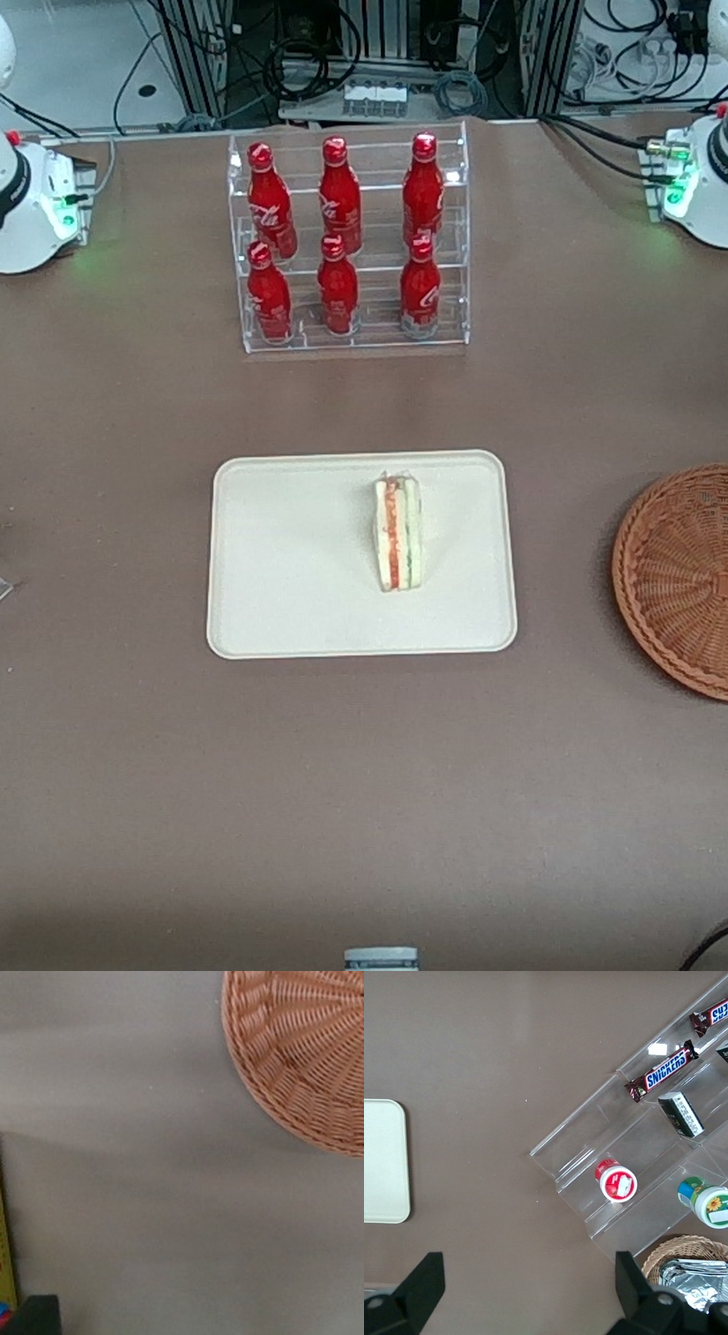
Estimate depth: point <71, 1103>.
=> 64.8 cm.
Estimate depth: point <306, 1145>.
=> 61.5 cm.
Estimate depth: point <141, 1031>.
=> 60.5 cm.
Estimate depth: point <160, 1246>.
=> 69.1 cm.
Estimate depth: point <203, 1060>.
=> 60.4 cm.
